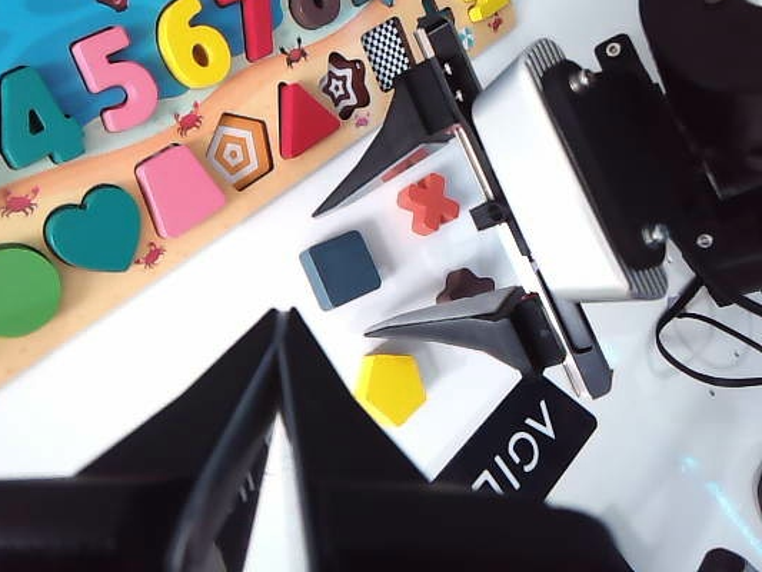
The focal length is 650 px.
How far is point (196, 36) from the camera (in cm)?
28.2
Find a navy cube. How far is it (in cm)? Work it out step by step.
Location: (340, 270)
Opposite edges: (328, 241), (353, 300)
Apparent size = √((353 − 328)² + (300 − 241)²) = 64 px
True size ≈ 3.1 cm
Depth = focal length × true size / apparent size = 650 × 3.1 / 64 = 31.5 cm
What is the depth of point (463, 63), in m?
0.268
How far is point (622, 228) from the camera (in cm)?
17.1
